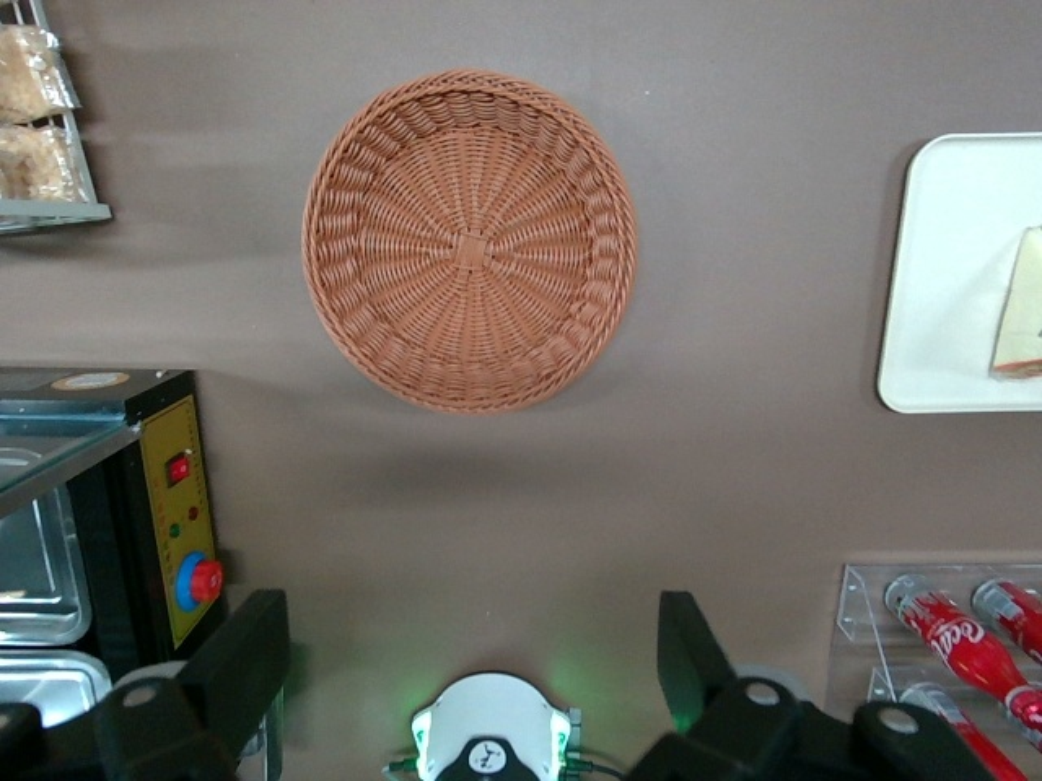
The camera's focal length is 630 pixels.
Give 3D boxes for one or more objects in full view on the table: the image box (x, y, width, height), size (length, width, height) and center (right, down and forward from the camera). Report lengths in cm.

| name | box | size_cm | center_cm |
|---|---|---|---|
| round wicker basket | [303, 70, 334, 343] | [28.4, 28.3, 5.7] | [-4.6, -12.6, 58.0] |

